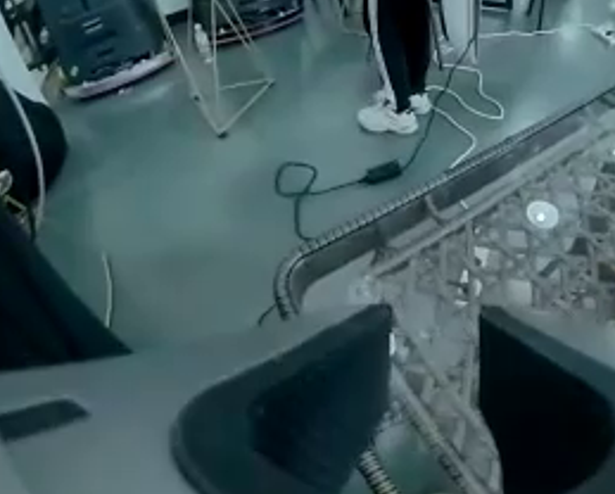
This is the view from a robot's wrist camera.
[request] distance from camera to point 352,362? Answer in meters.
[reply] approximately 0.10 metres
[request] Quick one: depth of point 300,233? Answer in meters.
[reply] approximately 1.23 metres
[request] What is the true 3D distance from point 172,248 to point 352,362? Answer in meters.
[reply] approximately 1.31 metres
